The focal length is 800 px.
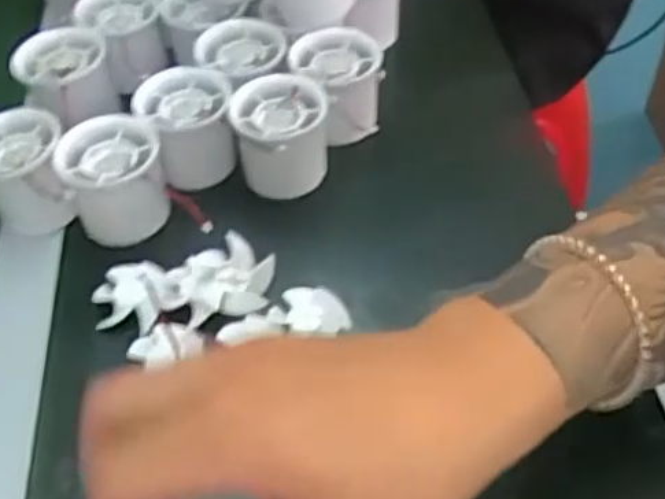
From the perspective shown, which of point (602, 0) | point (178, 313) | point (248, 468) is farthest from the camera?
point (602, 0)

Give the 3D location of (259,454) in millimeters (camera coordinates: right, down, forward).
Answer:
(-21, 60, 235)

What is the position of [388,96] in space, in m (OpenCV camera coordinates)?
(0.040, -0.110, 0.576)

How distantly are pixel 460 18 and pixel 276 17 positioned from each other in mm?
170

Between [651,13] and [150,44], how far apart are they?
2.415ft

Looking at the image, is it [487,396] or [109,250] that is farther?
[109,250]

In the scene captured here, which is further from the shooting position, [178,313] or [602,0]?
[602,0]

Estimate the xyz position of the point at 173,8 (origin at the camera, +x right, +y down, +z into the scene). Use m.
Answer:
(-0.107, -0.163, 0.543)

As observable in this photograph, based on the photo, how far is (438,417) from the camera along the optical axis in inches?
10.06

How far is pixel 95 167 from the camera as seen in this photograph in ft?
1.470

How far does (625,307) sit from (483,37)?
1.249 ft

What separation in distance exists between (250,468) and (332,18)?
0.399 m

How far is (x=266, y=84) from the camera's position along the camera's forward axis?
48.0cm

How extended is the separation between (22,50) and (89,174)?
0.124 meters

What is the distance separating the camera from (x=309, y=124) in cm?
46.8

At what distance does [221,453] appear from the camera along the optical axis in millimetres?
235

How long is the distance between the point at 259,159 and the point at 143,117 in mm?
72

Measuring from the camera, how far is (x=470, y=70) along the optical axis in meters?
0.588

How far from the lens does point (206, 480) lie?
0.238 metres

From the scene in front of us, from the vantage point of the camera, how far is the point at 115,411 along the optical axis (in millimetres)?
260

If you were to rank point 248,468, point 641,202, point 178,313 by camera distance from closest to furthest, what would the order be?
point 248,468 → point 641,202 → point 178,313

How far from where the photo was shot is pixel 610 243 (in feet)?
0.993

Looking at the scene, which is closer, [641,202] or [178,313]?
[641,202]
